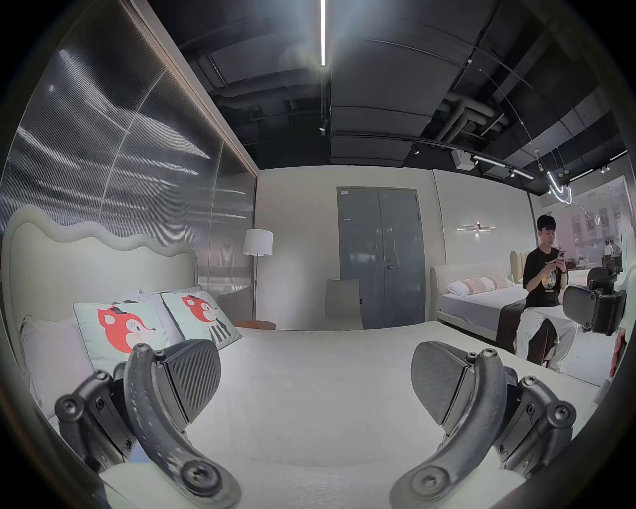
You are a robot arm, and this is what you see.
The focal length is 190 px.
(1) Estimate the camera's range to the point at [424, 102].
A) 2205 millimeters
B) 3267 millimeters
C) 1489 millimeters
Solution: C
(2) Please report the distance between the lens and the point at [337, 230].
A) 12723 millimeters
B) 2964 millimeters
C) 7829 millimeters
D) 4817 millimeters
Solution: B
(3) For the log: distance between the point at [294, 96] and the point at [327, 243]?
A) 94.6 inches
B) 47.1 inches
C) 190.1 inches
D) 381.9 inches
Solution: A
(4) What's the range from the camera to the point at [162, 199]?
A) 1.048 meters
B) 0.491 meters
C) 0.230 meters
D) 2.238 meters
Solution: A
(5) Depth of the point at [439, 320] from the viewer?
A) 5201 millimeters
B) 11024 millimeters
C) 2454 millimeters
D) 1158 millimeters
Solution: C
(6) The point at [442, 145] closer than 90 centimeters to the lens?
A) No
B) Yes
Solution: A
